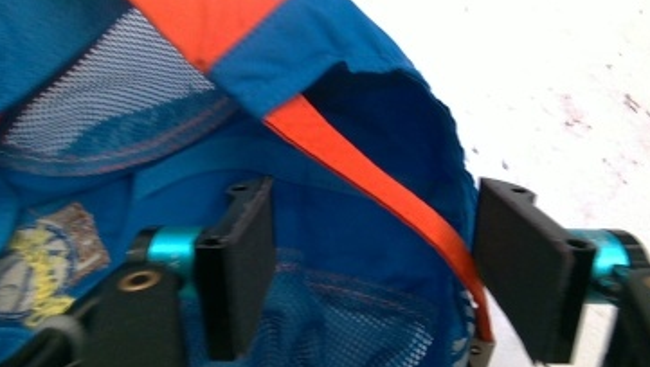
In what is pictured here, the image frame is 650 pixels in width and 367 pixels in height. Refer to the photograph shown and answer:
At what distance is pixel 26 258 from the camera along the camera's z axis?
5.72 inches

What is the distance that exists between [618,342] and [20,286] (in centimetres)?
17.7

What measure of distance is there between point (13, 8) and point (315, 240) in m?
0.121

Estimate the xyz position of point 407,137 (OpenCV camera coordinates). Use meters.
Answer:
(0.030, -0.016, 0.140)

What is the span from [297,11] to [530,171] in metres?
0.118

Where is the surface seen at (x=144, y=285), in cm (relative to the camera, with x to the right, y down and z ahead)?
(-3.0, 1.7, 6.5)

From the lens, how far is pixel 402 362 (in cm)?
12.1

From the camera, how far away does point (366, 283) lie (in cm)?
13.5

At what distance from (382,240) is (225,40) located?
0.271 ft

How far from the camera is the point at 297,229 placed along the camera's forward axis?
14.5 centimetres

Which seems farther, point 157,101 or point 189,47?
point 157,101

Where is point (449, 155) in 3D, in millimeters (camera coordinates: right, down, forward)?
(40, -9, 126)

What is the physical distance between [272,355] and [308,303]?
0.063 ft

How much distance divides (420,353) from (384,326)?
0.014 m

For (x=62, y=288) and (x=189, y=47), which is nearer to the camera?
(x=189, y=47)

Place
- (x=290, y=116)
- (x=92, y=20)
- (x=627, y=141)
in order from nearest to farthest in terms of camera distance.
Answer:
(x=290, y=116), (x=92, y=20), (x=627, y=141)

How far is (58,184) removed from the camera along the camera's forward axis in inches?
5.71

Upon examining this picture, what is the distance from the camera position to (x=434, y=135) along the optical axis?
0.129 meters

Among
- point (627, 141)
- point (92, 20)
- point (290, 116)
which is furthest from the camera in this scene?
point (627, 141)

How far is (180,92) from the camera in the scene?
147 millimetres

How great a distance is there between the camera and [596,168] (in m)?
0.166

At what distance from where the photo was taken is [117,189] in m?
0.143

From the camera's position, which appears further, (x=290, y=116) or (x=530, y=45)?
(x=530, y=45)
